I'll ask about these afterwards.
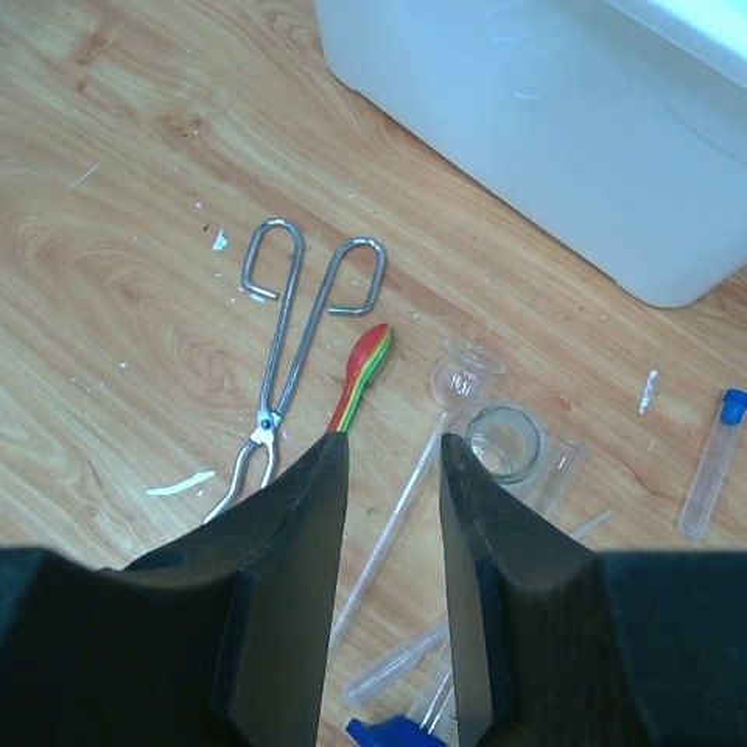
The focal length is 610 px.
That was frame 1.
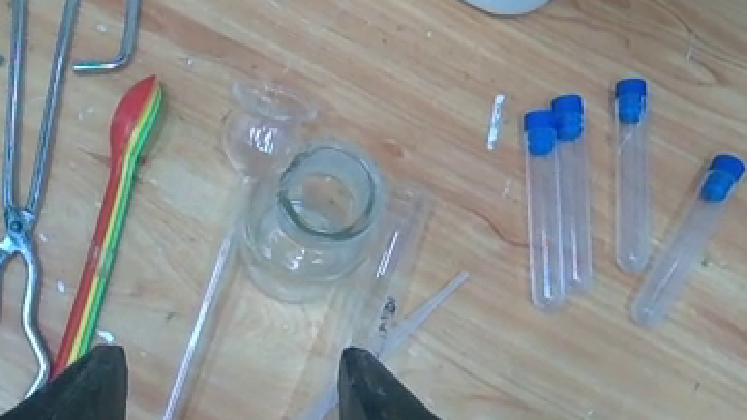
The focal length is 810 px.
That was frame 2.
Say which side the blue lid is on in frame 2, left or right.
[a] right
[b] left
a
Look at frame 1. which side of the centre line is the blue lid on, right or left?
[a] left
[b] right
b
